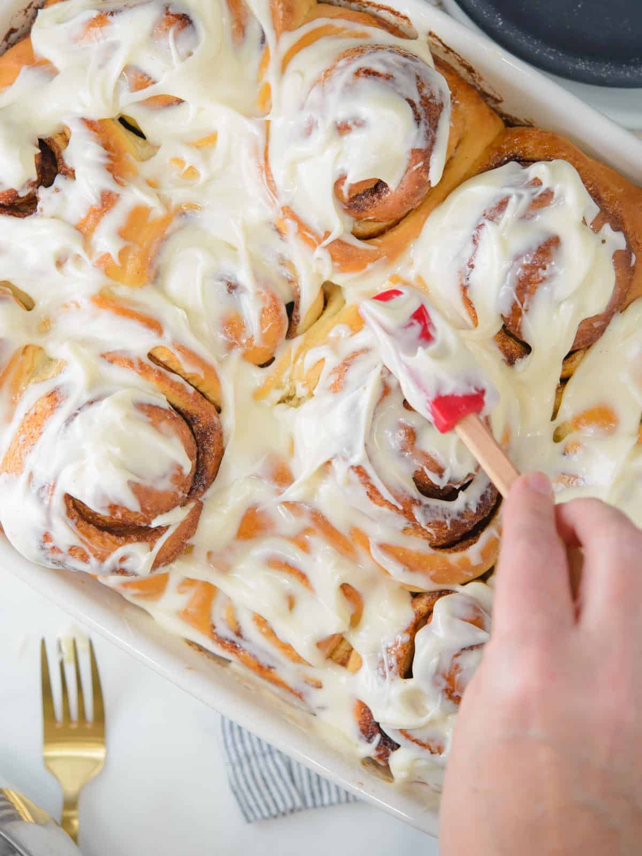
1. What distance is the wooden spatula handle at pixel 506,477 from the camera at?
41.3 centimeters.
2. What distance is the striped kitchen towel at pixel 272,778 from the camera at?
56.6 centimeters.
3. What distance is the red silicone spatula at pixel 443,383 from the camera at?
43.4 centimeters.
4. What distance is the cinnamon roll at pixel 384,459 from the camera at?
46.0 centimeters.
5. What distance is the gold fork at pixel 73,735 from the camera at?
57.5 centimeters.
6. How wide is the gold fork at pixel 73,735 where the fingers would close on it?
About 2.6 centimeters across.
